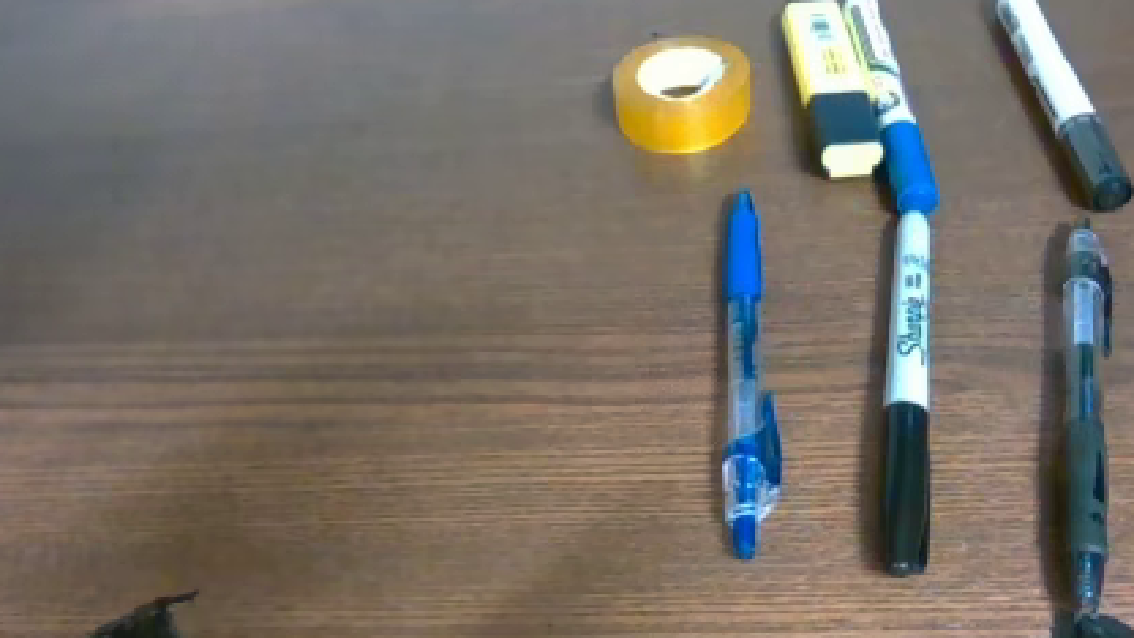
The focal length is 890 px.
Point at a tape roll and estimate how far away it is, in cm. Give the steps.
Position in the image: (680, 77)
Endpoints: (614, 96), (748, 96)
Size in pixels = 748 - 614 = 134 px
True size ~ 5.3 cm
Depth = focal length * true size / size in pixels = 890 * 5.3 / 134 = 35.2 cm
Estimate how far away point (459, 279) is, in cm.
31.3
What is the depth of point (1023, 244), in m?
0.302
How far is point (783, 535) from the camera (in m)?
0.237
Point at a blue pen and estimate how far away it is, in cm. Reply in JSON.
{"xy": [753, 440], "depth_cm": 24.8}
